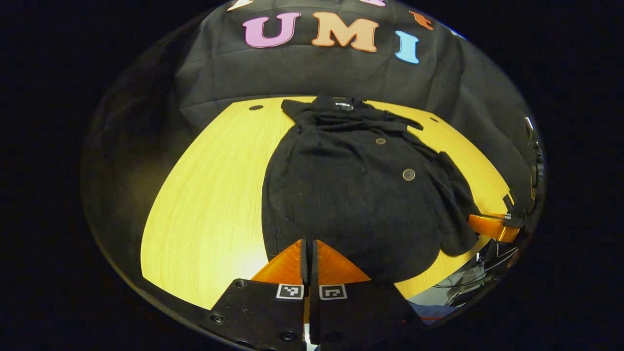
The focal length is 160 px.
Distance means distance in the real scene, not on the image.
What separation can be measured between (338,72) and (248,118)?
1.864 feet

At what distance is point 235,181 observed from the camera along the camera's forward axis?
0.20 meters

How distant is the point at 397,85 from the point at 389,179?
2.523 ft

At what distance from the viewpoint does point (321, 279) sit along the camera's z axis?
0.258 ft

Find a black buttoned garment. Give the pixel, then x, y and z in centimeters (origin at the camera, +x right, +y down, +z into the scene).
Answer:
(351, 195), at (4.9, 2.5, 19.0)

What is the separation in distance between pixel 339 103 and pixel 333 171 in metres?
0.39

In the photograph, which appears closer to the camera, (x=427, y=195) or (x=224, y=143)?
(x=427, y=195)

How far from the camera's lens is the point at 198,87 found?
51.3 cm

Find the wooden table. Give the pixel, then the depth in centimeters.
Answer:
(209, 195), 17.7 centimeters

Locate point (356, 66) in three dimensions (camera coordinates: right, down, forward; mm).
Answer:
(226, -647, 573)

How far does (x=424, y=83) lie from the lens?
0.52 meters

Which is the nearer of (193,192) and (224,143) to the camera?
(193,192)

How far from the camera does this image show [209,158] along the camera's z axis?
235 millimetres

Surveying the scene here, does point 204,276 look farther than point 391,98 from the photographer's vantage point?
No

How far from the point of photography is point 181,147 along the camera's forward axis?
0.60 meters

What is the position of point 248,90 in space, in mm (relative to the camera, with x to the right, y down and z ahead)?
(-330, -512, 632)

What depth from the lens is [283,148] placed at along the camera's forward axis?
0.856 feet

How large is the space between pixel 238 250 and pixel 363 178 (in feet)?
0.62

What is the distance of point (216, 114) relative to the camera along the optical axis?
2.195 ft
